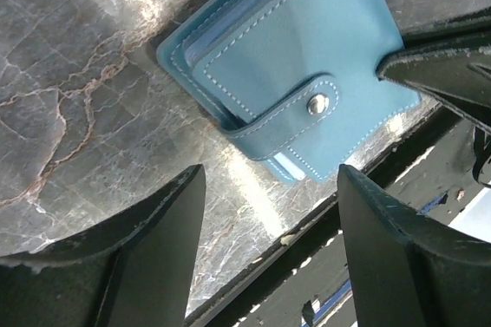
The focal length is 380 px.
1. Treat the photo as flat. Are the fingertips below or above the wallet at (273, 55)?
below
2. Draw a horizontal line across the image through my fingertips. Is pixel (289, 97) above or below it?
above
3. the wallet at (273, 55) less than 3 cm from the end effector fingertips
no
